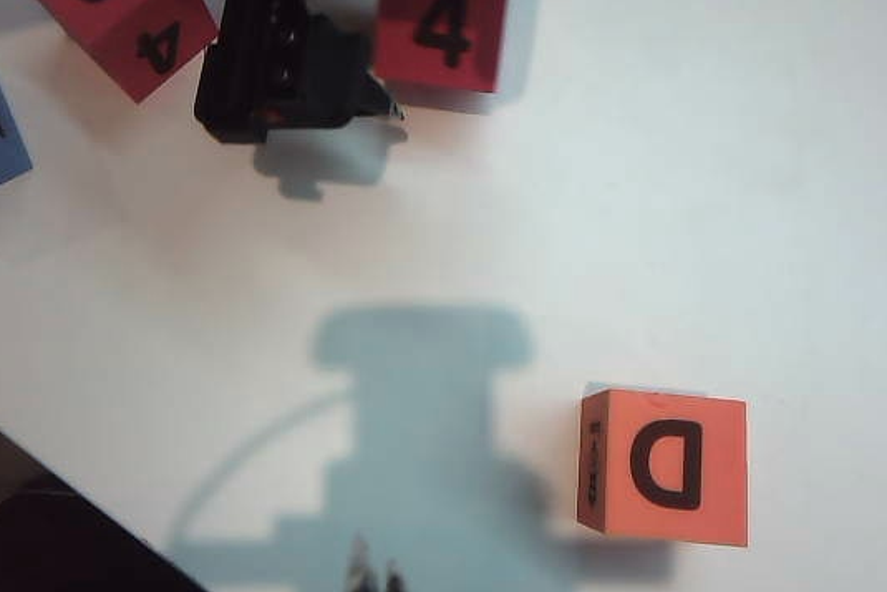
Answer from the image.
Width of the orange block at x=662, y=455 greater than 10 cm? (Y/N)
N
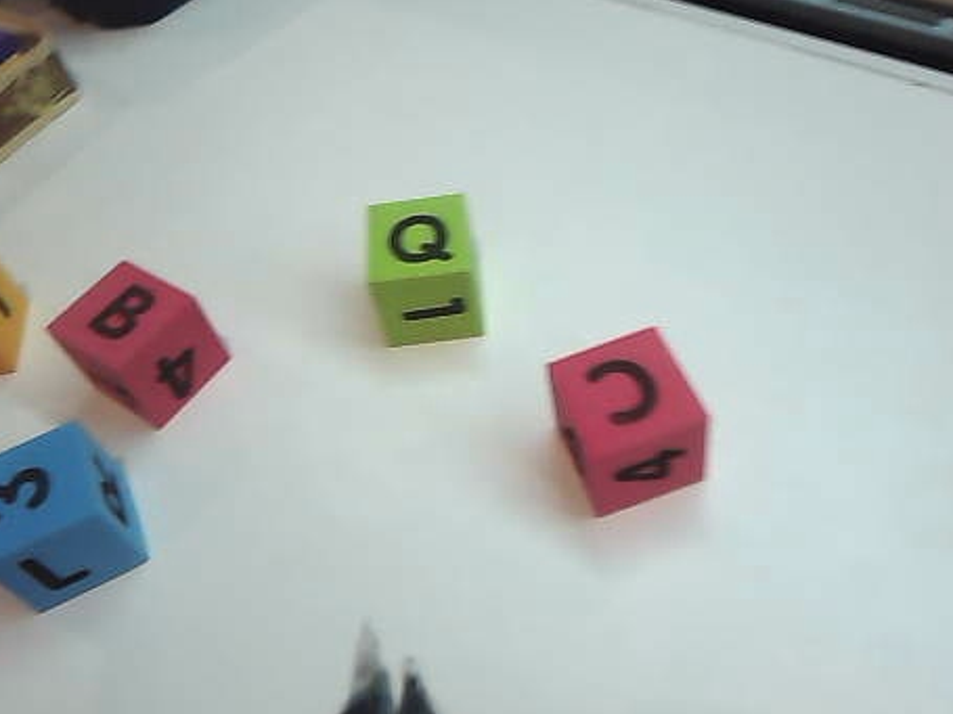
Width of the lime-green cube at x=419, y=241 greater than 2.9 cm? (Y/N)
Y
